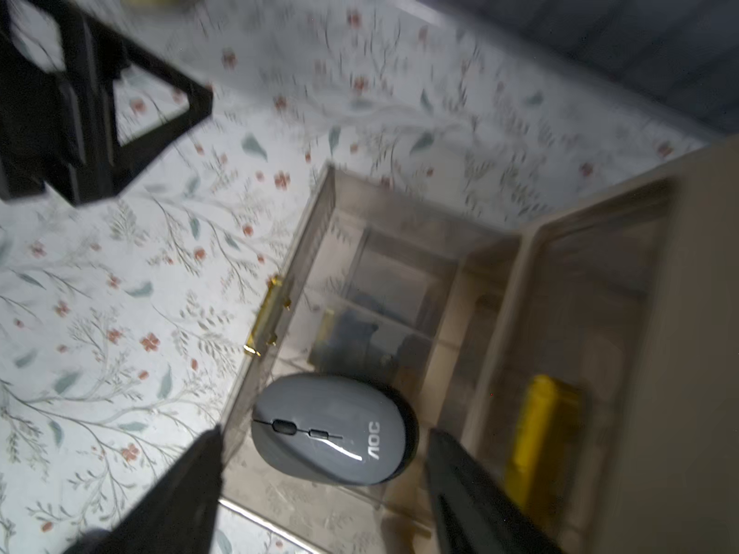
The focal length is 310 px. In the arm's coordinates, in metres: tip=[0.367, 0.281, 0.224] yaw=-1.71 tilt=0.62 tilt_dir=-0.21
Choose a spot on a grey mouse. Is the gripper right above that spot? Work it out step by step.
Grey mouse: at (334, 430)
Spot straight below the gripper: (322, 382)
Offset right in the image ~ 0.008 m
Offset up in the image ~ -0.027 m
Image right, in the arm's axes = (cos(yaw), sin(yaw)) = (cos(-1.71), sin(-1.71)) = (-0.139, -0.990)
Image up, in the arm's axes = (-sin(yaw), cos(yaw)) = (0.990, -0.139)
Move = offset right * image right + offset up * image up = 0.008 * (-0.139, -0.990) + (-0.027) * (0.990, -0.139) = (-0.028, -0.004) m
Goal = tip + move = (0.367, 0.281) + (-0.028, -0.004) = (0.339, 0.277) m
Distance to move = sqrt((-0.028)**2 + (-0.004)**2) = 0.028 m
Lined up (within 0.02 m)? 0.028 >= 0.02, so no
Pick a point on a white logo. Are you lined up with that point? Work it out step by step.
White logo: at (374, 424)
Spot straight below the gripper: (322, 382)
Offset right in the image ~ 0.033 m
Offset up in the image ~ -0.023 m
Image right, in the arm's axes = (cos(yaw), sin(yaw)) = (cos(-1.71), sin(-1.71)) = (-0.139, -0.990)
Image up, in the arm's axes = (-sin(yaw), cos(yaw)) = (0.990, -0.139)
Move = offset right * image right + offset up * image up = 0.033 * (-0.139, -0.990) + (-0.023) * (0.990, -0.139) = (-0.027, -0.029) m
Goal = tip + move = (0.367, 0.281) + (-0.027, -0.029) = (0.340, 0.252) m
Distance to move = sqrt((-0.027)**2 + (-0.029)**2) = 0.040 m
Lined up (within 0.02 m)? 0.040 >= 0.02, so no
